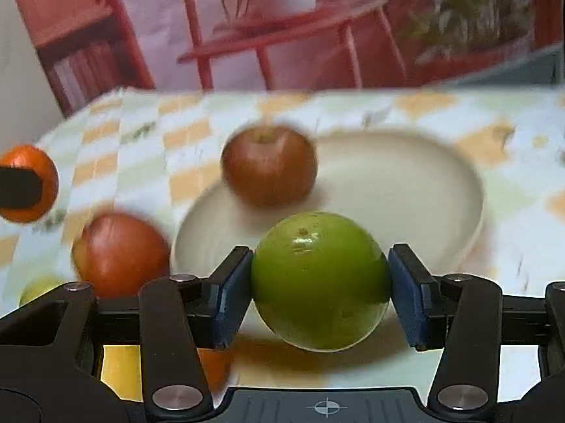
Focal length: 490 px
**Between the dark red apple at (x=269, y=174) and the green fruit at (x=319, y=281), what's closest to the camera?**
Pretty sure it's the green fruit.

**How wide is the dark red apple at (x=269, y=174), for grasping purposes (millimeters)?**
Roughly 66 millimeters.

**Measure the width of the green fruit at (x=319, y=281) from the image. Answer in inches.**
It measures about 1.5 inches.

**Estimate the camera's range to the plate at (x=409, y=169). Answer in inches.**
Roughly 13.2 inches from the viewpoint.

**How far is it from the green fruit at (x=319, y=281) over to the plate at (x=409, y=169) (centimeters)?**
Around 22.5 centimeters, point to point.

